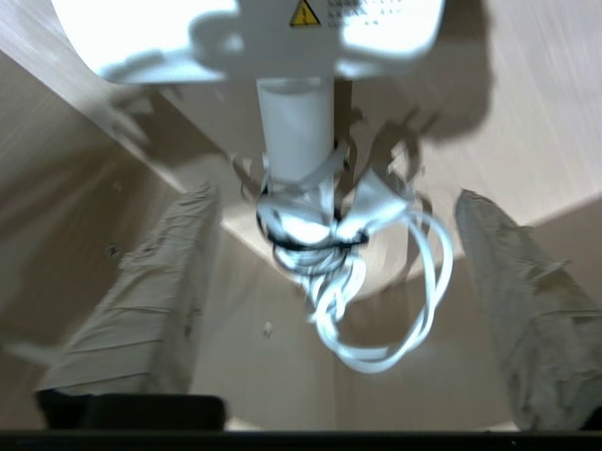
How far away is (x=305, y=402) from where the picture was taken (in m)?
0.270

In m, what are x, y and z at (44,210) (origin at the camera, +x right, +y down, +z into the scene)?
(-0.125, -0.007, 0.196)

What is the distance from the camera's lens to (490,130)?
230 millimetres

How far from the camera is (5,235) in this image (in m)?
0.177

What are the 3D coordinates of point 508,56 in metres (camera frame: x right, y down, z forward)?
(0.103, -0.085, 0.199)

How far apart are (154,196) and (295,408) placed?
0.163m

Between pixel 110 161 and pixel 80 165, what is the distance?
2.0cm

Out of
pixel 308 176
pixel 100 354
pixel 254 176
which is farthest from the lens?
pixel 254 176

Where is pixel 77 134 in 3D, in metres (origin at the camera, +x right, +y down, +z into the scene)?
(-0.128, -0.052, 0.232)

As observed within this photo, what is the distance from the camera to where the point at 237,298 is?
0.878 ft

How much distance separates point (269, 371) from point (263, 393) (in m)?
0.015

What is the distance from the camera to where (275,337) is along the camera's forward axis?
27.6 cm

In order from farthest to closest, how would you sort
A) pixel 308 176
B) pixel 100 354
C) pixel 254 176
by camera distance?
pixel 254 176, pixel 308 176, pixel 100 354

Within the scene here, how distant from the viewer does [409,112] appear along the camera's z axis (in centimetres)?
22.3

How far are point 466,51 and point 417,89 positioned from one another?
0.095 ft

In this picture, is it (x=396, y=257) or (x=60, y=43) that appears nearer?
(x=60, y=43)

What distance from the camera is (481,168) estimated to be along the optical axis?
249 millimetres

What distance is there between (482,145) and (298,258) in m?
0.128

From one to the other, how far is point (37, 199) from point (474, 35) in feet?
0.741

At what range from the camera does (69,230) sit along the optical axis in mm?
201

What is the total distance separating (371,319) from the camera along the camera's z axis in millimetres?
322

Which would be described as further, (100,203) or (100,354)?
(100,203)

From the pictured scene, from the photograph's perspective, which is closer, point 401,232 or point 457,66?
point 457,66
